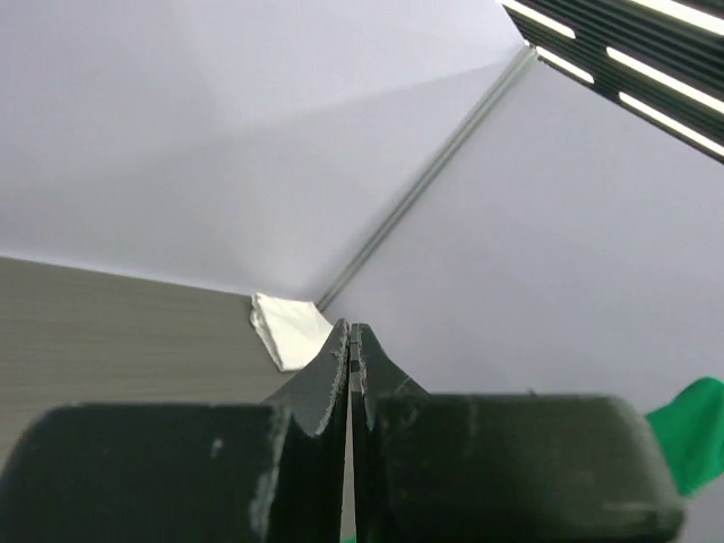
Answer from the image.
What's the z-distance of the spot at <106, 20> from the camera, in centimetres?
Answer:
About 66.4 centimetres from the camera.
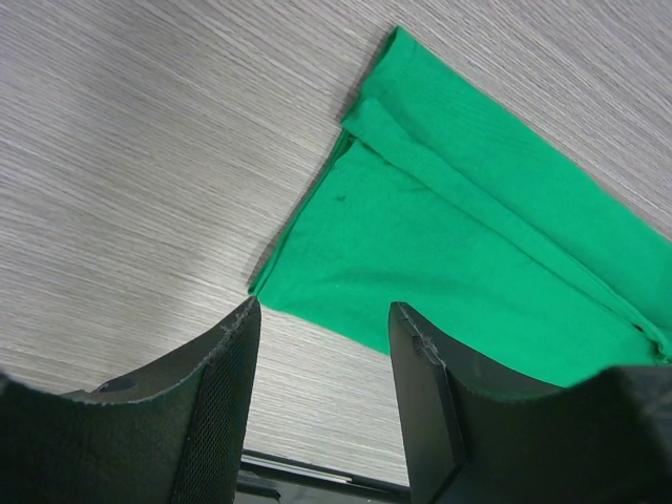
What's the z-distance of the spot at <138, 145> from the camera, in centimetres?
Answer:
About 24.6 centimetres from the camera.
